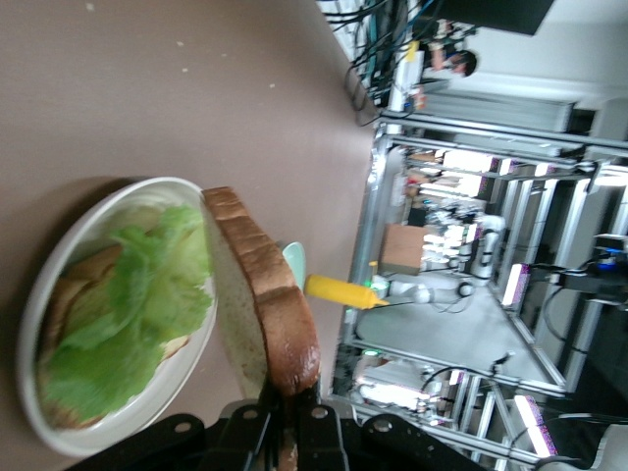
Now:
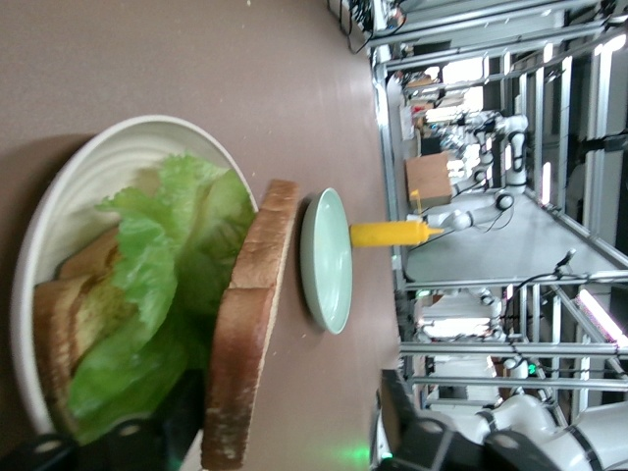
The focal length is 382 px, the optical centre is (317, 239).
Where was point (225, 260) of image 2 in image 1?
[187, 291]
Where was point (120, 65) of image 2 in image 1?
[155, 131]
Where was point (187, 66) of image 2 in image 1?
[205, 133]
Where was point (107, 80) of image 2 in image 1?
[143, 141]
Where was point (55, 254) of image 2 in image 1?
[69, 260]
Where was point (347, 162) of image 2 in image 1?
[324, 219]
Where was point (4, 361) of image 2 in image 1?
[11, 323]
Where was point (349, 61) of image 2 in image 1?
[353, 132]
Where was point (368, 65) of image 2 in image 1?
[372, 137]
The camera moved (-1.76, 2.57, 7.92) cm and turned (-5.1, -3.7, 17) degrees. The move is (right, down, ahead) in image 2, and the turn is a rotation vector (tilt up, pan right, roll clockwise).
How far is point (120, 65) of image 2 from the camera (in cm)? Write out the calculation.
In image 1: (155, 131)
Lens distortion: small
Without the rotation = (155, 131) rotated by (5.1, 3.7, -17) degrees = (151, 146)
Shift in y = 146 − 65 = 81 px
Pixels from centre = 146 − 239 = -93 px
Depth = (focal length × move down − pixels from centre × move ahead) ÷ shift = (382 × 2.57 − (-93) × 7.92) ÷ 81 = (981.74 − (-736.56)) ÷ 81 = 1718.3 ÷ 81 = 21.2 cm
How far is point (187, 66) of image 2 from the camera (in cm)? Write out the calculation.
In image 1: (205, 133)
Lens distortion: small
Without the rotation = (205, 133) rotated by (5.1, 3.7, -17) degrees = (198, 133)
Shift in y = 133 − 66 = 67 px
Pixels from centre = 133 − 239 = -106 px
Depth = (focal length × move down − pixels from centre × move ahead) ÷ shift = (382 × 2.57 − (-106) × 7.92) ÷ 67 = (981.74 − (-839.52)) ÷ 67 = 1821.26 ÷ 67 = 27.2 cm
